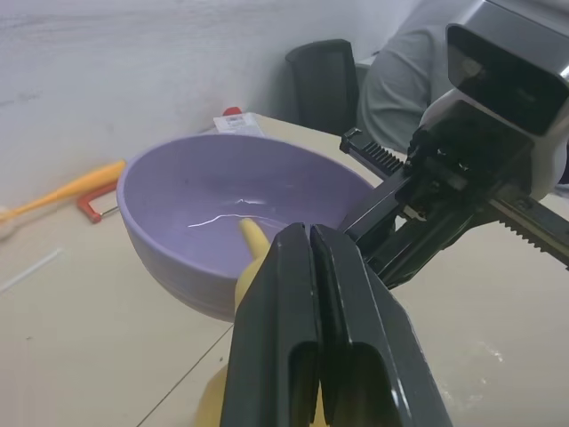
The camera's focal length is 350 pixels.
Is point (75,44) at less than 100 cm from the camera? Yes
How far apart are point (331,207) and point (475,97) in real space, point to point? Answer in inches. 3.8 in
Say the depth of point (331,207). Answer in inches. 8.2 in
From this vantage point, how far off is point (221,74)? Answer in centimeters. 83.7 cm
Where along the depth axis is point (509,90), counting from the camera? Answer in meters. 0.114 m
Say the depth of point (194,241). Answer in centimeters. 19.2 cm
